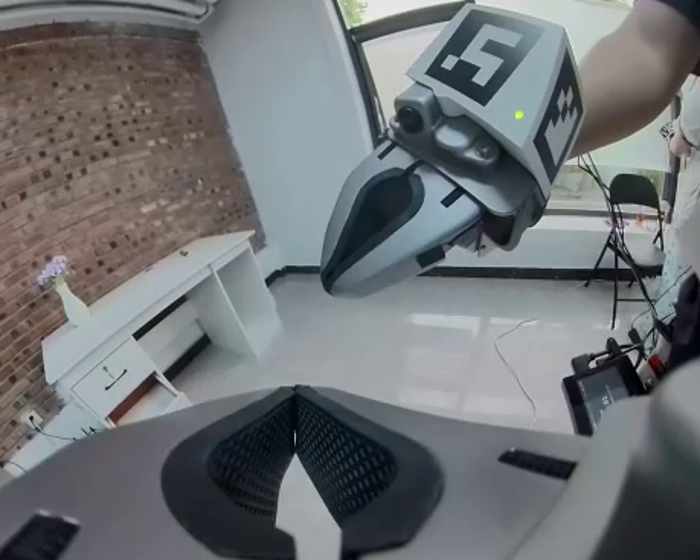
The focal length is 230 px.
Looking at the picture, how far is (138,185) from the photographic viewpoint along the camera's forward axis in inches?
39.28

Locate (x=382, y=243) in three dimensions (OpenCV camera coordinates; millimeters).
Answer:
(20, -22, 142)

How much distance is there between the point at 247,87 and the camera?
4.705 feet

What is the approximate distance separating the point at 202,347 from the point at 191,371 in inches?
8.78

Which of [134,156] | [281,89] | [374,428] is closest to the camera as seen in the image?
[374,428]

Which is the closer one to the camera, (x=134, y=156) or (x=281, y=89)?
(x=134, y=156)

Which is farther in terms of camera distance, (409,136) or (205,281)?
(205,281)

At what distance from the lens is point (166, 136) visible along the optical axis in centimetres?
112.8

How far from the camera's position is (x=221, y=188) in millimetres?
1648

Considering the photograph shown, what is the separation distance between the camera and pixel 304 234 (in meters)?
2.11

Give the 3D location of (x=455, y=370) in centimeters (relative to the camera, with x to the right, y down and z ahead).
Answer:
(55.6, 46.2, 116.7)

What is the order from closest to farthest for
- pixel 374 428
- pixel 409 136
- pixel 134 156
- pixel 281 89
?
pixel 374 428 → pixel 409 136 → pixel 134 156 → pixel 281 89

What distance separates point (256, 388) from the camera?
3.907 feet

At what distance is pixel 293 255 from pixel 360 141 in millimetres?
1244

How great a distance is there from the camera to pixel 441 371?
1174 millimetres

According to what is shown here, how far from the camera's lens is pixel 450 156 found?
0.12 meters

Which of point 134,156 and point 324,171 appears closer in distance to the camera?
point 134,156

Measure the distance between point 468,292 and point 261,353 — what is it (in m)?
1.52

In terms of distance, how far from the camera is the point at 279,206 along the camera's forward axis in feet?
6.58

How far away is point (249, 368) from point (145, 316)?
77.8cm

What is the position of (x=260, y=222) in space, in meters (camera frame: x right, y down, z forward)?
(-0.872, -0.577, 2.111)

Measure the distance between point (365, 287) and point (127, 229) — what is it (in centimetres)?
159.4

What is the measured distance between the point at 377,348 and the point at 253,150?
73.78 inches
